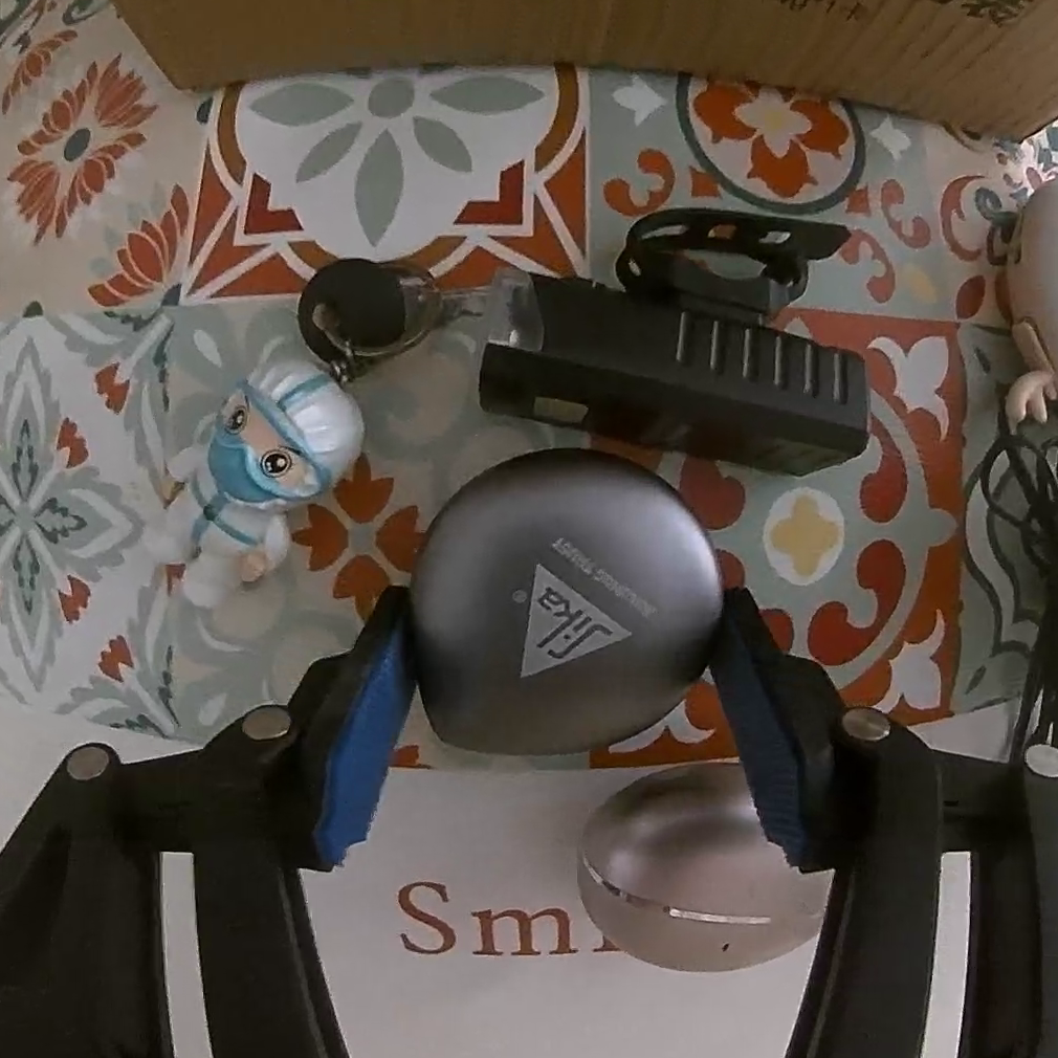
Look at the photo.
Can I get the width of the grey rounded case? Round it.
2 inches.
